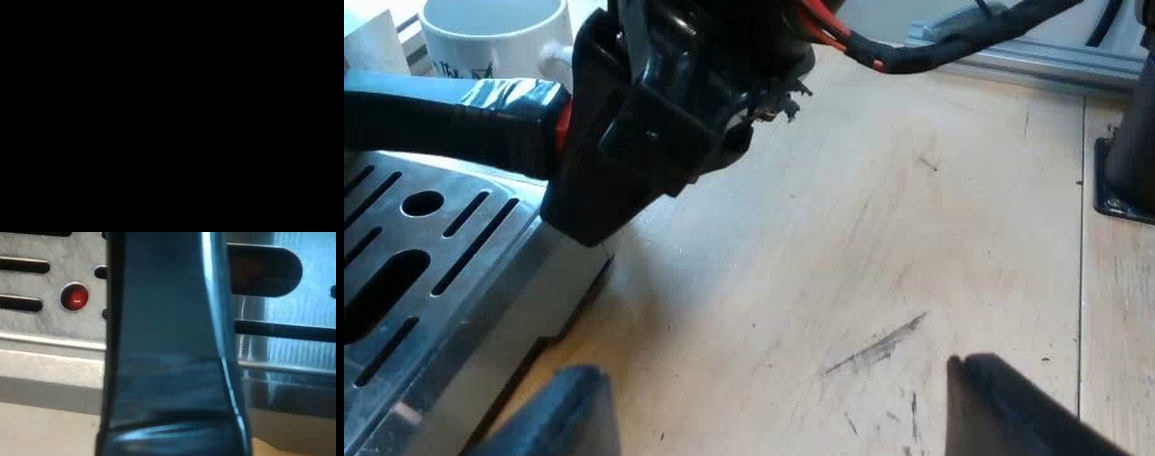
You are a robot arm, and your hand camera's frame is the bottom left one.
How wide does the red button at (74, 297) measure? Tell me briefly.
Roughly 1.1 centimetres.
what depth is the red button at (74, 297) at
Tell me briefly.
20.9 centimetres from the camera.
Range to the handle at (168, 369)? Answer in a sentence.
The camera is 9.2 centimetres from the handle at (168, 369).
